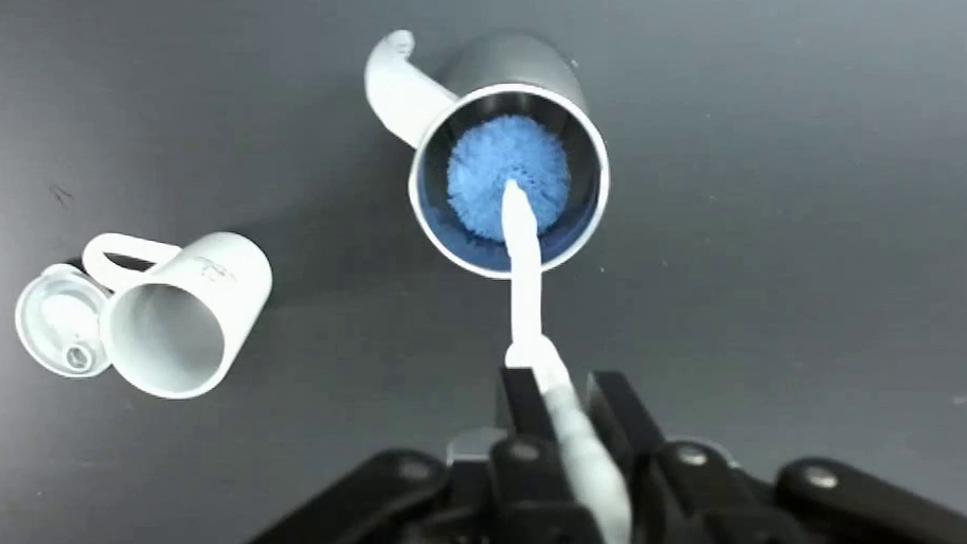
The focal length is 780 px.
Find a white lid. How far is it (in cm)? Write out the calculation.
Position in the image: (61, 298)
Endpoints: (60, 264), (64, 375)
Apparent size = sqrt((64 - 60)**2 + (375 - 264)**2) = 111 px
Physical size ~ 9.3 cm
Depth = focal length * physical size / apparent size = 780 * 9.3 / 111 = 65.4 cm
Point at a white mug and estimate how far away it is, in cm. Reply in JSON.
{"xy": [189, 333], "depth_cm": 56.4}
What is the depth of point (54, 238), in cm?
61.1
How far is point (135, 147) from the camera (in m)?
0.575
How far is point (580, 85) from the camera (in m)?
0.527
